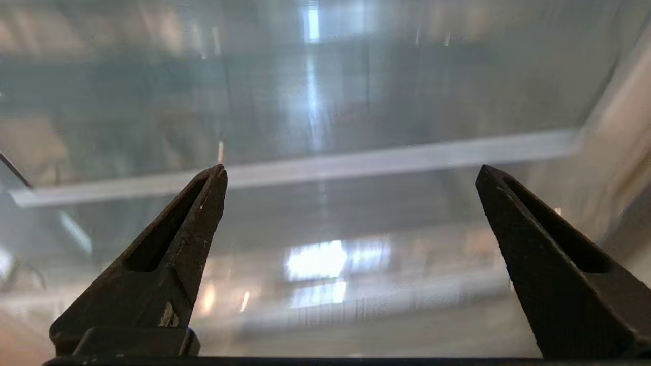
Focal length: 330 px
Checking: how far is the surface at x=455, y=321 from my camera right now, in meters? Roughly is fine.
about 0.38 m
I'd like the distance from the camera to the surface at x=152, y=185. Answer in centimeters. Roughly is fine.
about 26 cm
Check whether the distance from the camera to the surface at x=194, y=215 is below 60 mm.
no
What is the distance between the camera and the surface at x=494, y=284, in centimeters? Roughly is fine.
about 40 cm
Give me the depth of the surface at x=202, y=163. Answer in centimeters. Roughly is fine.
about 25 cm
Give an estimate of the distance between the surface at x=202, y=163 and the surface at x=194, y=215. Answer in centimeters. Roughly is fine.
about 17 cm
